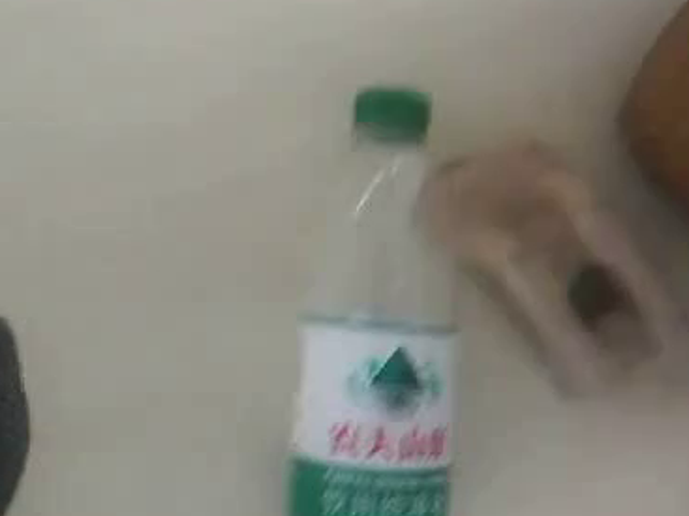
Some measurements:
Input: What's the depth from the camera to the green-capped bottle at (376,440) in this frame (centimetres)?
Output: Roughly 33 centimetres.
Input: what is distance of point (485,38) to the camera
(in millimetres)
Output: 410 millimetres or so.
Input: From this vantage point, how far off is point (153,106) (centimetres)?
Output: Point (153,106) sits about 41 centimetres away.
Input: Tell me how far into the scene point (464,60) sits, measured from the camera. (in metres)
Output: Around 0.41 metres.
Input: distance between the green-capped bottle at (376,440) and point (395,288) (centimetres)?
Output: 8 centimetres
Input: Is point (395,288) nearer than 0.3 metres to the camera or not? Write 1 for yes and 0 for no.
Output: 0
